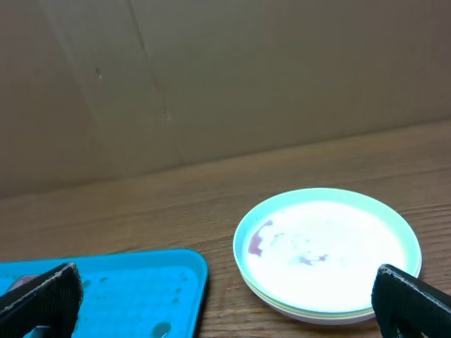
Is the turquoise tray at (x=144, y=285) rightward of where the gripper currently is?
No.
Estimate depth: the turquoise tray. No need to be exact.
36 cm.
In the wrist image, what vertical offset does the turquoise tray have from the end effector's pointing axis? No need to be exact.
Down by 20 cm.
